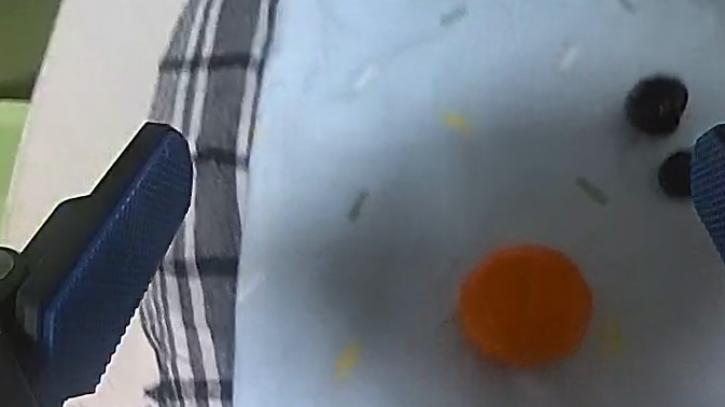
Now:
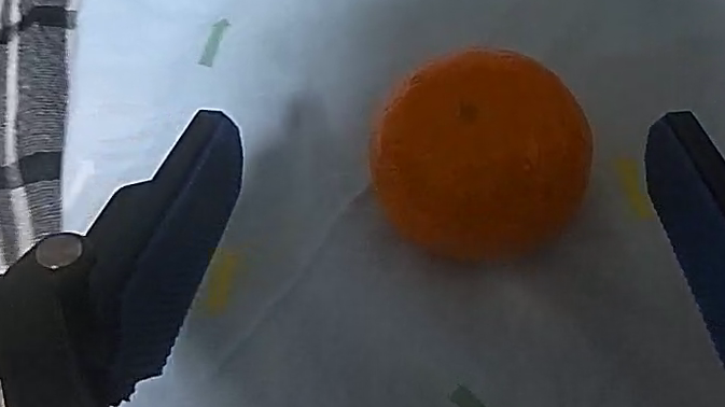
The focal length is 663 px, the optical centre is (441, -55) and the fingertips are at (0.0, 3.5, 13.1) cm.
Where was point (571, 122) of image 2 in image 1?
[582, 292]
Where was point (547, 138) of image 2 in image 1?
[565, 297]
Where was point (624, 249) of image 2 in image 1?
[603, 370]
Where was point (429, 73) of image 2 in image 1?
[495, 251]
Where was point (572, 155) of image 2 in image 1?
[580, 311]
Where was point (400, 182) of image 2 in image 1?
[476, 316]
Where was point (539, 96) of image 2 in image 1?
[563, 272]
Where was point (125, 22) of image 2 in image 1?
[288, 176]
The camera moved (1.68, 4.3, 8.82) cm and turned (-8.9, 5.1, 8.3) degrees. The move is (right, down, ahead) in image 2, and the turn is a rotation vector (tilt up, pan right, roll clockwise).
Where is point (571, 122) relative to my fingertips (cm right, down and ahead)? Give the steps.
In image 1: (582, 292)
Lens distortion: too large to triangulate
Depth ≈ 12.3 cm
Right of the camera = (x − centre x) × depth ÷ focal length = (571 − 441) × 12.3 ÷ 663 = 2.4 cm
Down from the camera = (y − centre y) × depth ÷ focal length = (122 − (-55)) × 12.3 ÷ 663 = 3.3 cm
Offset = (right, down, depth) − fingertips = (2.4, 3.3, 12.3) − (0.0, 3.5, 13.1) = (2.4, -0.2, -0.8) cm
Between the fingers? maybe
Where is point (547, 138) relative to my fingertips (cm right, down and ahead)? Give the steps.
In image 1: (565, 297)
Lens distortion: too large to triangulate
Depth ≈ 11.9 cm
Right of the camera ≈ 2.0 cm
Down from the camera ≈ 3.6 cm
Offset = (right, down, depth) − fingertips = (2.0, 3.6, 11.9) − (0.0, 3.5, 13.1) = (2.0, 0.1, -1.2) cm
Between the fingers? yes
